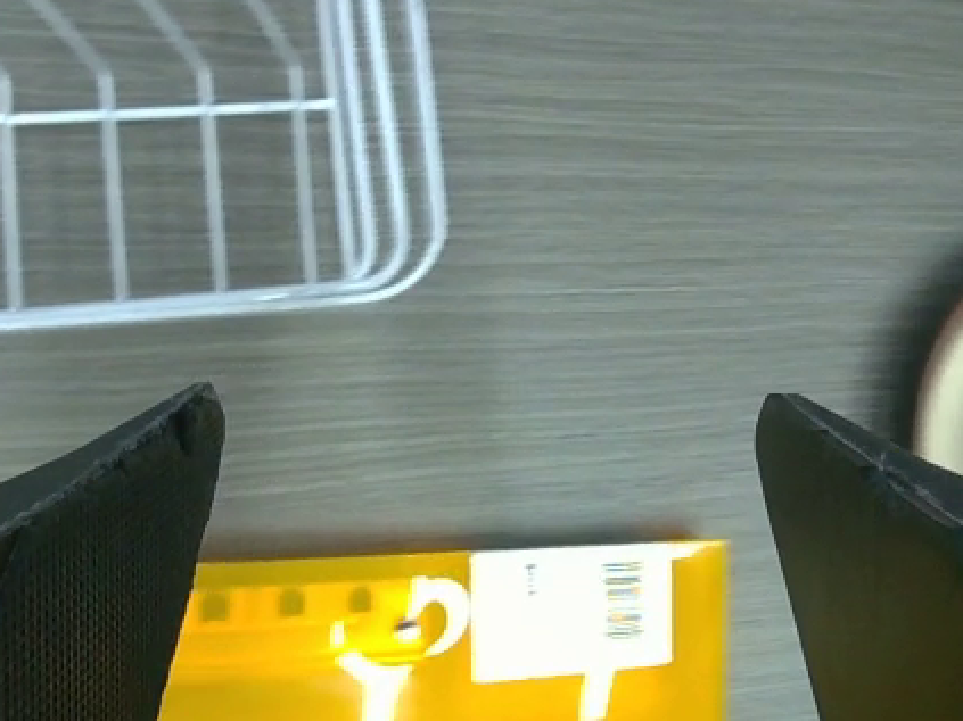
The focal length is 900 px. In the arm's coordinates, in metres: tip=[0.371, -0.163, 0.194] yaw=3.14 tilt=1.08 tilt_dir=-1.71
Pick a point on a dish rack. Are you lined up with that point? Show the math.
Dish rack: at (110, 51)
Where the gripper would land, going straight down: (381, 448)
Error right in the picture ≈ -0.097 m
Error up in the picture ≈ 0.136 m
Picture right, in the arm's axes = (cos(yaw), sin(yaw)) = (cos(3.14), sin(3.14)) = (-1.000, 0.002)
Picture up, in the arm's axes = (-sin(yaw), cos(yaw)) = (-0.002, -1.000)
Move = error right × picture right + error up × picture up = -0.097 × (-1.000, 0.002) + 0.136 × (-0.002, -1.000) = (0.097, -0.136) m
New position = tip + move = (0.371, -0.163) + (0.097, -0.136) = (0.468, -0.299) m
Distance to move = √(0.097² + (-0.136)²) = 0.167 m
Lined up (within 0.02 m)? 0.167 ≥ 0.02, so no
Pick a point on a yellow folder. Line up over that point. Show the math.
Yellow folder: at (499, 699)
Where the gripper would land, going straight down: (381, 448)
Error right in the picture ≈ 0.039 m
Error up in the picture ≈ -0.083 m
Picture right, in the arm's axes = (cos(yaw), sin(yaw)) = (cos(3.14), sin(3.14)) = (-1.000, 0.002)
Picture up, in the arm's axes = (-sin(yaw), cos(yaw)) = (-0.002, -1.000)
Move = error right × picture right + error up × picture up = 0.039 × (-1.000, 0.002) + (-0.083) × (-0.002, -1.000) = (-0.039, 0.083) m
New position = tip + move = (0.371, -0.163) + (-0.039, 0.083) = (0.332, -0.080) m
Distance to move = √((-0.039)² + 0.083²) = 0.092 m
Already lined up (within 0.02 m)? 0.092 ≥ 0.02, so no
